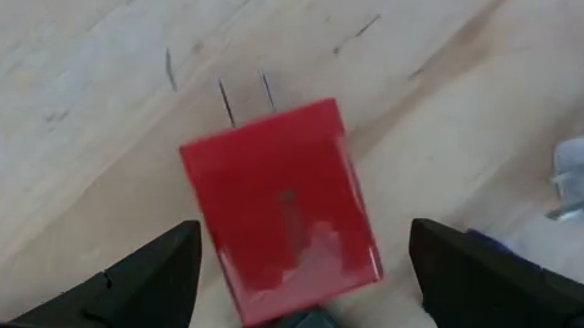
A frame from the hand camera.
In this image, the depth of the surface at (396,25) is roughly 13.8cm.
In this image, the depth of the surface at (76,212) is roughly 12.9cm.
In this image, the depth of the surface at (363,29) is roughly 13.7cm.
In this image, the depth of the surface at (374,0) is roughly 13.6cm.
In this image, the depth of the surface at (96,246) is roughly 13.2cm.
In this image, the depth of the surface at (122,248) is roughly 13.3cm.
